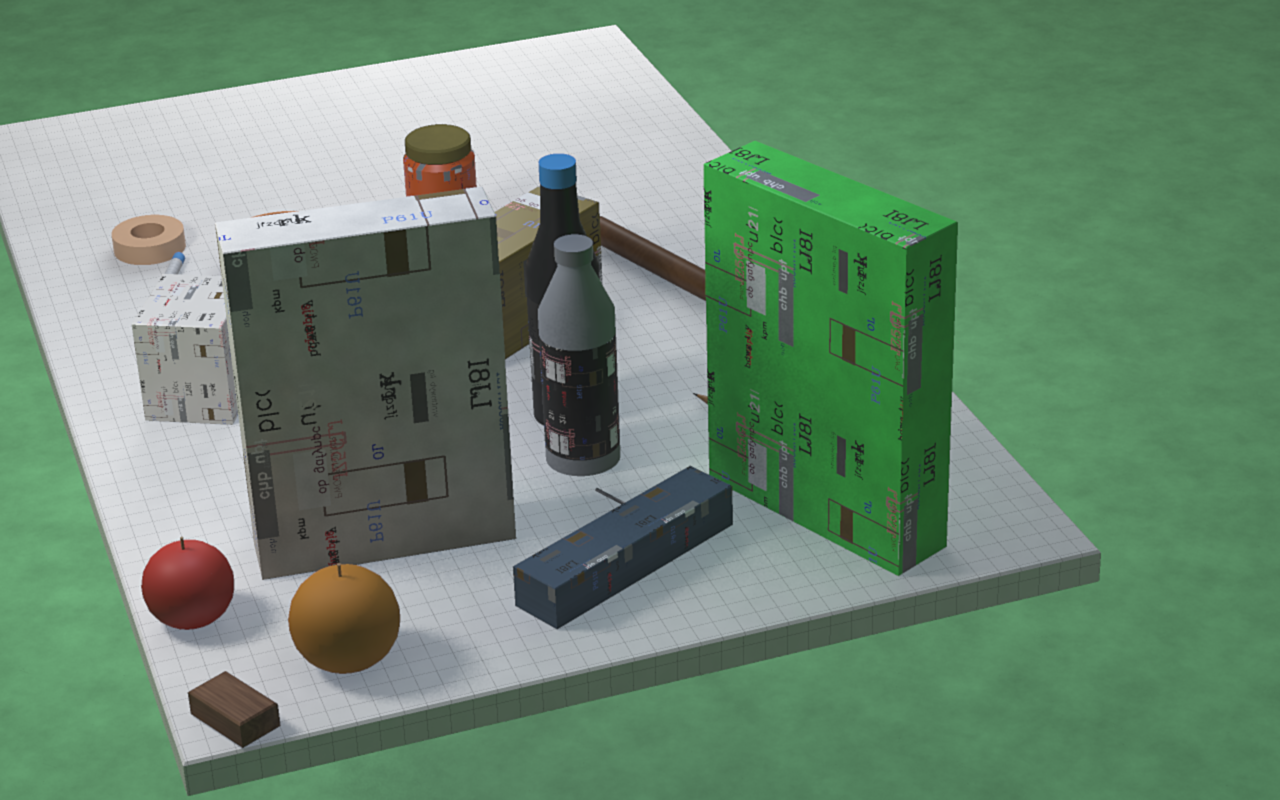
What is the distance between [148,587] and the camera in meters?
1.958

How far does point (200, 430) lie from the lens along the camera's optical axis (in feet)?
7.329

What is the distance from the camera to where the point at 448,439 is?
2.018m

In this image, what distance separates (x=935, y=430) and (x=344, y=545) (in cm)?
45.6

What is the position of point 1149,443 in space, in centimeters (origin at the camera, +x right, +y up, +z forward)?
(63.5, -5.4, 334.4)

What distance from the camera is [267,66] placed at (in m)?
4.448

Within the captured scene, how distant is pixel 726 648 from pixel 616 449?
25.9 centimetres

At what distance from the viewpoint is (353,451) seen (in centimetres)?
200.3

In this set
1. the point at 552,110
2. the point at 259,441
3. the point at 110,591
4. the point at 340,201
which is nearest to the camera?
the point at 259,441

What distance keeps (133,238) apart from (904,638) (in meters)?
1.007

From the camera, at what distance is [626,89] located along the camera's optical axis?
9.221ft

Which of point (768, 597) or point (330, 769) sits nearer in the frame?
point (768, 597)

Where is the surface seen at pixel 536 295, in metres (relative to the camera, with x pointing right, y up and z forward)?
(-0.083, 0.084, 2.162)

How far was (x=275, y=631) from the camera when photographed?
1.981 metres

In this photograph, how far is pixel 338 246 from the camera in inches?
75.47

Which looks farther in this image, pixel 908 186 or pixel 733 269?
pixel 908 186

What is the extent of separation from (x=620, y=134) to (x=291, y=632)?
3.084 feet
